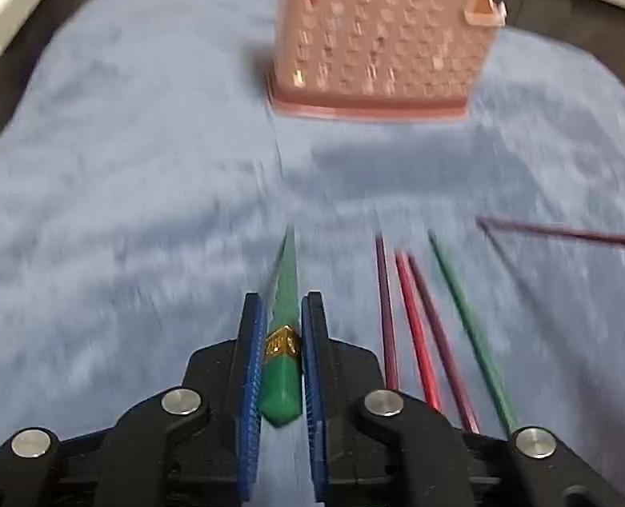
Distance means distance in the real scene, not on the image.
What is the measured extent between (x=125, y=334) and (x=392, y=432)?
21.6 centimetres

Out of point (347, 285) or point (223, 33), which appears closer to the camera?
point (347, 285)

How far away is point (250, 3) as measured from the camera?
507 mm

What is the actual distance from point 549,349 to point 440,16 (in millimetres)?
253

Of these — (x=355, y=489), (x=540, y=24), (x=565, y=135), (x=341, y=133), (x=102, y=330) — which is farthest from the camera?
(x=540, y=24)

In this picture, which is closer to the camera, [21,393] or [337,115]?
[21,393]

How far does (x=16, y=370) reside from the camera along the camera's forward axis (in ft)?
0.743

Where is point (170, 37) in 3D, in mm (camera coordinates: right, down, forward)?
(-141, -212, 439)

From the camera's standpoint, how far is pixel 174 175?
332 mm

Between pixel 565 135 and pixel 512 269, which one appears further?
pixel 565 135

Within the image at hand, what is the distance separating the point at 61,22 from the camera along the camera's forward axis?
515 mm

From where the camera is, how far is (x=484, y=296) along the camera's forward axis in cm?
31.2

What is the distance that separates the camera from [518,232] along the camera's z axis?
0.347m

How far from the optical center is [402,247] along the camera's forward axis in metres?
0.327

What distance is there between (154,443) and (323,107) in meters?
0.363

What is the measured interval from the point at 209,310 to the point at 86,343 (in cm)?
7.2

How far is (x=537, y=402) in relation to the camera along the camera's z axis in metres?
0.272

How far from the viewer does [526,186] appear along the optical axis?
1.241ft

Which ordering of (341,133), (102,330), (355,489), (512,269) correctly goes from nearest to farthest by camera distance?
(355,489)
(102,330)
(512,269)
(341,133)

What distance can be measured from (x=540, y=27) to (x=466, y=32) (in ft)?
2.264

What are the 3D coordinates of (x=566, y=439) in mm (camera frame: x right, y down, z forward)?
(155, 119, 259)

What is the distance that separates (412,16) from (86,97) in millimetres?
274

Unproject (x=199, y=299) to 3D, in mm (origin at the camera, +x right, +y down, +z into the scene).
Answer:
(-64, 27, 278)
